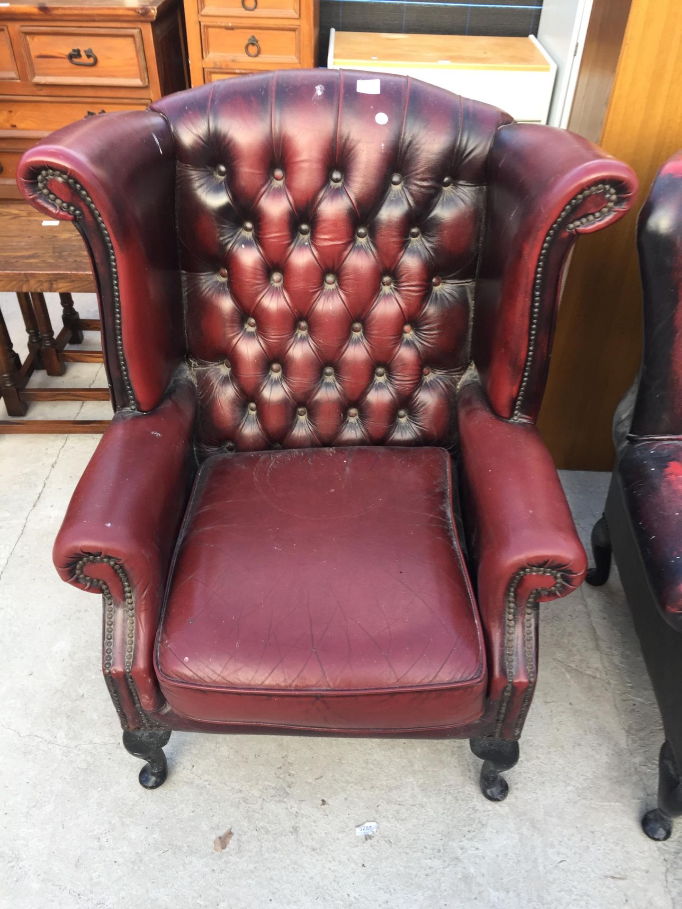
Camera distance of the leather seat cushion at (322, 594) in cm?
155
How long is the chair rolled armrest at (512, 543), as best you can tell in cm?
54
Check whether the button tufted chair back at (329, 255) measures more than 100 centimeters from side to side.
no
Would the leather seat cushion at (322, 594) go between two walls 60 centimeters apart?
yes
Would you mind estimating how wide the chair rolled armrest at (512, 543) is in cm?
16
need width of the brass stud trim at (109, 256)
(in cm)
1
